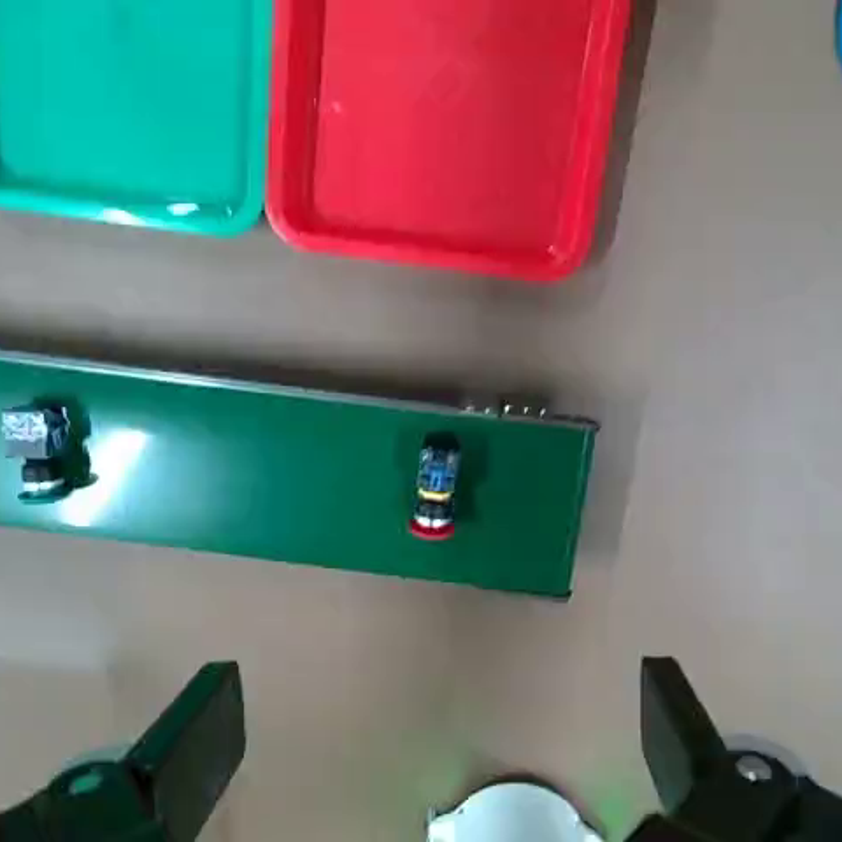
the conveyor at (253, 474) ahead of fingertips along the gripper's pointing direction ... 40.7 centimeters
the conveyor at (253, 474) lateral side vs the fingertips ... Left
